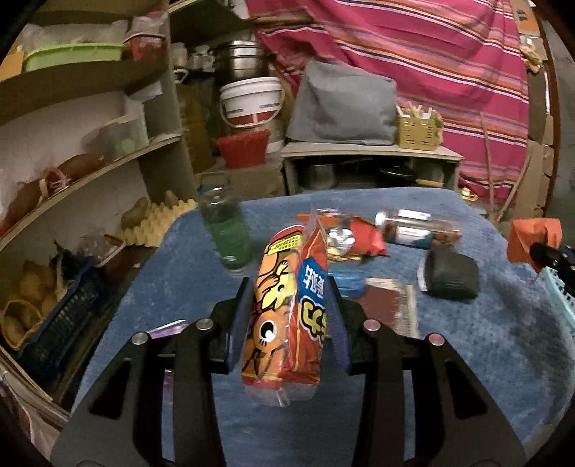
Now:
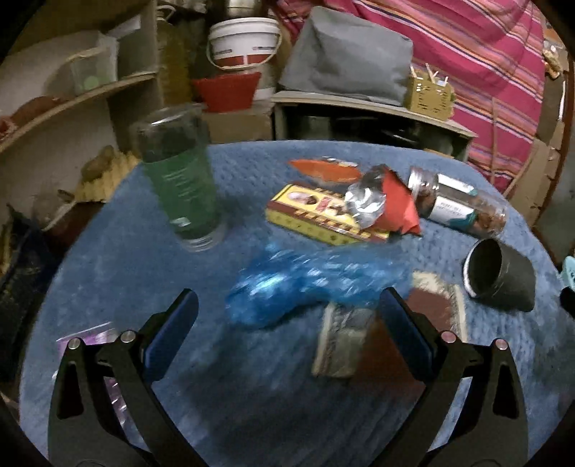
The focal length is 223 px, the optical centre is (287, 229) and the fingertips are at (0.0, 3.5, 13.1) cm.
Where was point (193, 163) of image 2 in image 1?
[237, 224]
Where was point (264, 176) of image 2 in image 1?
[280, 226]
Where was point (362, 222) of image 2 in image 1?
[341, 251]
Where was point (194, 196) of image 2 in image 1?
[238, 243]
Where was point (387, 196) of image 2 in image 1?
[356, 233]
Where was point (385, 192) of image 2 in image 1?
[354, 231]
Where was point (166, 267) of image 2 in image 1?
[219, 287]
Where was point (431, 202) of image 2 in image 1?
[395, 231]
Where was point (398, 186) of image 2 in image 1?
[364, 225]
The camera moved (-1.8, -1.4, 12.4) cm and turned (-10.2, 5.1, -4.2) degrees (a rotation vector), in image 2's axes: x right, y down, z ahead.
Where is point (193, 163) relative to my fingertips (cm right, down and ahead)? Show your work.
Match in image 1: (237, 224)
Lens distortion: too large to triangulate
Estimated depth: about 15.1 cm
Right of the camera: about -7.0 cm
Down from the camera: about -4.9 cm
From the fingertips = (right, down, depth) - fingertips = (-7.0, -4.9, 15.1) - (0.0, 3.5, 13.1) = (-7.0, -8.4, 2.0) cm
Between the fingers? no
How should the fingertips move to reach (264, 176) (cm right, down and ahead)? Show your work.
Match in image 1: (280, 226)
Lens distortion: small
Corrected for the turn = (280, 226) rotated by (10.2, -5.1, 4.2) degrees = (261, 184)
Shift in y = 184 - 176 = 8 px, too small to triangulate
Estimated depth: about 29.2 cm
Right of the camera: about -3.1 cm
Down from the camera: about -7.1 cm
From the fingertips = (right, down, depth) - fingertips = (-3.1, -7.1, 29.2) - (0.0, 3.5, 13.1) = (-3.1, -10.6, 16.1) cm
Between the fingers? no
